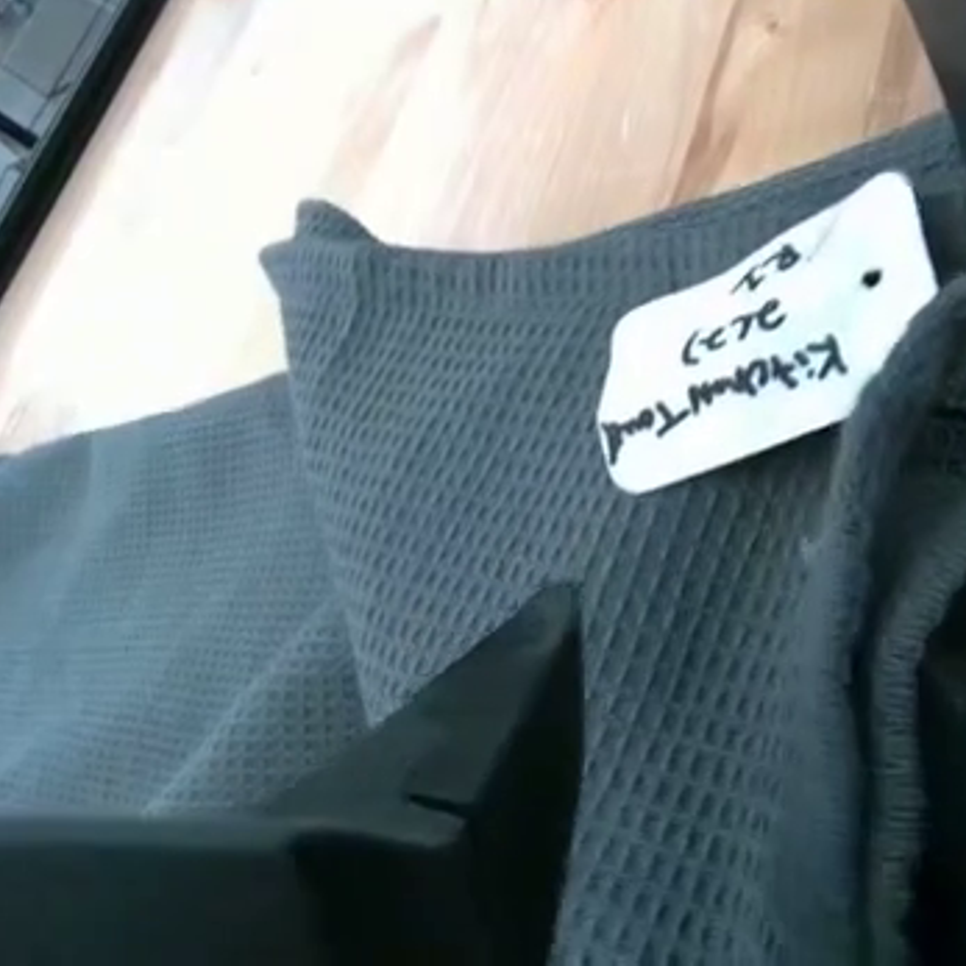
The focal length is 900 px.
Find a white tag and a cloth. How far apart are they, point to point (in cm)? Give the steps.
White tag: pixel (825, 282), depth ≈ 11.8 cm
Cloth: pixel (176, 591), depth ≈ 26.6 cm
Gap across the image ≈ 16.8 cm
Depth gap = 26.6 − 11.8 = 14.8 cm
Straight-line distance = √(gap across the image² + depth gap²) = √(16.8² + 14.8²) = 22.4 cm
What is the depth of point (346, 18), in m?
0.40
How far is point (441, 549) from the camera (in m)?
0.15
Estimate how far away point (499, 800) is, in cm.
6.2
